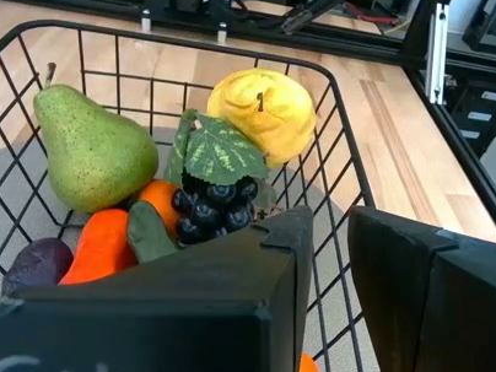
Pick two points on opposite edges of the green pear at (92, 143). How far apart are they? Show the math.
Physical size ≈ 6.5 cm
Edges: (46, 154), (147, 132)
Size in pixels = √((147 − 46)² + (154 − 132)²) = 103 px
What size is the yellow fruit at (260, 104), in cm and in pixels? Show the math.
Physical size ≈ 7.2 cm
Edges: (227, 76), (306, 144)
Size in pixels = √((306 − 227)² + (144 − 76)²) = 104 px
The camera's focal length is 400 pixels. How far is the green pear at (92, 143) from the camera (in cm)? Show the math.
Depth = focal length × physical size / size in pixels = 400 × 6.5 / 103 = 25.2 cm
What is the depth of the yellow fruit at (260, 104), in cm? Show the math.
Depth = focal length × physical size / size in pixels = 400 × 7.2 / 104 = 27.7 cm
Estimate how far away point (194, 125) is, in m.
0.262
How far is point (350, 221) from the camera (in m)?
0.101
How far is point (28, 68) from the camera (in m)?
0.444
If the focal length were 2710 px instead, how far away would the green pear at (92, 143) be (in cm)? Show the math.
Depth = focal length × physical size / size in pixels = 2710 × 6.5 / 103 = 171.0 cm
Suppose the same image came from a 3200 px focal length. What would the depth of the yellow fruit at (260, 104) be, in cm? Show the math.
Depth = focal length × physical size / size in pixels = 3200 × 7.2 / 104 = 221.5 cm
